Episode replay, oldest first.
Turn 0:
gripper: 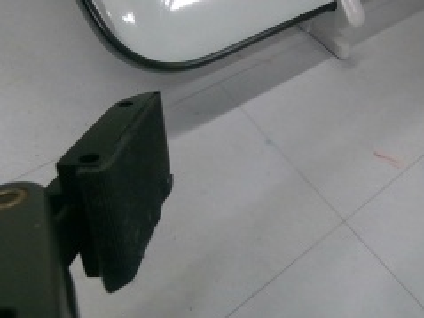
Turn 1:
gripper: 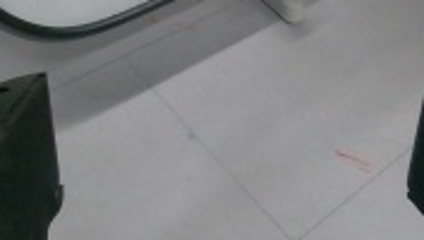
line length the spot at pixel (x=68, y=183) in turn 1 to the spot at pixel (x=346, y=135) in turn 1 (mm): 99
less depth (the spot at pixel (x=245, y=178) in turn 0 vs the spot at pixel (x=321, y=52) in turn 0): spot at pixel (x=245, y=178) in turn 0
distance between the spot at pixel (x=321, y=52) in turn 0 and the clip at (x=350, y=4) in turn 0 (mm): 33
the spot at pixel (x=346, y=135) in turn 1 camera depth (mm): 190
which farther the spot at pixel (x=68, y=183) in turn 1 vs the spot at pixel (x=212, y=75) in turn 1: spot at pixel (x=212, y=75) in turn 1
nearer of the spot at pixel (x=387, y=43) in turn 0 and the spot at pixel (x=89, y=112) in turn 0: spot at pixel (x=89, y=112) in turn 0
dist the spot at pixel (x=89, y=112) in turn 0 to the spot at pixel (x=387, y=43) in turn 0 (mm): 171
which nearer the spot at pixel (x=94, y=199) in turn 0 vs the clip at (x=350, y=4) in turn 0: spot at pixel (x=94, y=199) in turn 0
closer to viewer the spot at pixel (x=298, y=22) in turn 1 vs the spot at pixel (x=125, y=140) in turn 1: spot at pixel (x=125, y=140) in turn 1
